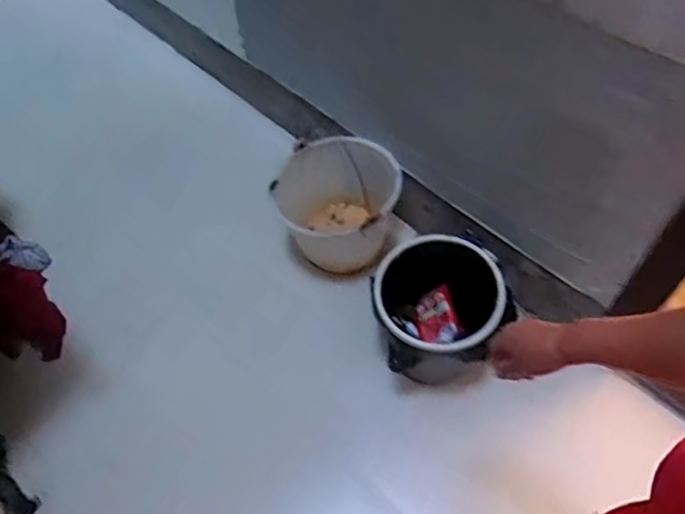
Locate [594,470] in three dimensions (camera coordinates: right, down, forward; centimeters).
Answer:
(57.3, 48.4, 128.3)

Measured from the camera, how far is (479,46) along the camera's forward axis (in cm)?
93.9

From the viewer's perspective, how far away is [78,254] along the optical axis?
1579 mm

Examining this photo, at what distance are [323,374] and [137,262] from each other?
57.2 centimetres

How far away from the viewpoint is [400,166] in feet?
4.749

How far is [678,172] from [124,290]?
125.9 centimetres

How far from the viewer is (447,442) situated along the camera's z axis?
141.6cm

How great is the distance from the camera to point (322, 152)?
1.478 m

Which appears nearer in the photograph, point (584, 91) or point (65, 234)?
point (584, 91)

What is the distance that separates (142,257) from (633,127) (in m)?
1.172

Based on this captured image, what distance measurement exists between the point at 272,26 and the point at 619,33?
0.968 m

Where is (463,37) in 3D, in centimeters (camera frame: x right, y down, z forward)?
(20.6, -37.2, 96.0)

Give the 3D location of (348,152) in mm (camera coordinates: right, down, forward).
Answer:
(15, -274, 1485)

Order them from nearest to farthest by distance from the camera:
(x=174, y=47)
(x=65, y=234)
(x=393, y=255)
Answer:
1. (x=393, y=255)
2. (x=65, y=234)
3. (x=174, y=47)

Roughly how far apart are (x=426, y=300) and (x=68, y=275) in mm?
986

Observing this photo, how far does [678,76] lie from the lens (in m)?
0.741

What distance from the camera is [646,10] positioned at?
754mm

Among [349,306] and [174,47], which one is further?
[174,47]

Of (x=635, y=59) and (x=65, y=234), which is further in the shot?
(x=65, y=234)

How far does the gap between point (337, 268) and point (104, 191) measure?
0.713m

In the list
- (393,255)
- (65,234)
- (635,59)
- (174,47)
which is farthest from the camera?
(174,47)

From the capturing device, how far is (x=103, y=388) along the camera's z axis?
1402 mm

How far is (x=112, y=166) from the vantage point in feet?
5.314
